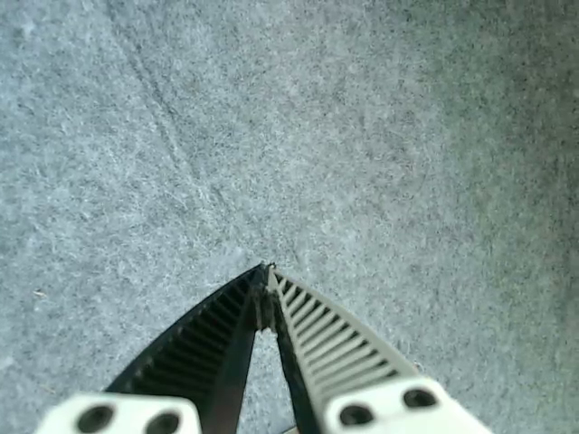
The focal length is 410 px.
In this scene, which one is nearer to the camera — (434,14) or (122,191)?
(122,191)

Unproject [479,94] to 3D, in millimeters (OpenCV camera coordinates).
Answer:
(112, -73, 240)

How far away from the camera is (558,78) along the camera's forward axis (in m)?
0.264

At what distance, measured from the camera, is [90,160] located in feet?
0.544

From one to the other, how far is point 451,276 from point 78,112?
214 millimetres

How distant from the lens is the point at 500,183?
25.4 cm

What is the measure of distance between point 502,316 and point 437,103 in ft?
0.473

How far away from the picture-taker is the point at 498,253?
0.849 feet

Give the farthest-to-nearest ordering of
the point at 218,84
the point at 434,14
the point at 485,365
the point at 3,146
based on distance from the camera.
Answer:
the point at 485,365 > the point at 434,14 > the point at 218,84 > the point at 3,146

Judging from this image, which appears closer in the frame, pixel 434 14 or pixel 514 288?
pixel 434 14

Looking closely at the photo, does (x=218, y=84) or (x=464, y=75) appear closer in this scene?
(x=218, y=84)

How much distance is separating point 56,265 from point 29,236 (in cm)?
1.5

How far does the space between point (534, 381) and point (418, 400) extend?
266 millimetres

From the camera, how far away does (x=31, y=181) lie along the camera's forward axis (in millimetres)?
159

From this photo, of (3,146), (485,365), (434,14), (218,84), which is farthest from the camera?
(485,365)

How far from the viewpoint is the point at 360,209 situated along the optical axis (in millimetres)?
216

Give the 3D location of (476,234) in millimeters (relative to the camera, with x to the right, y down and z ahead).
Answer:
(114, 10, 250)

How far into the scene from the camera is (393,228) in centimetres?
22.5

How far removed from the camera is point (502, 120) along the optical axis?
24.9 cm

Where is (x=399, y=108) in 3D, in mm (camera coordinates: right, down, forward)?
(59, -59, 220)

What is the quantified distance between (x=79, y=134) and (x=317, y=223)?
0.113 m

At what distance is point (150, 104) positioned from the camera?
17.2 centimetres

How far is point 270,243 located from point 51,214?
0.094 metres
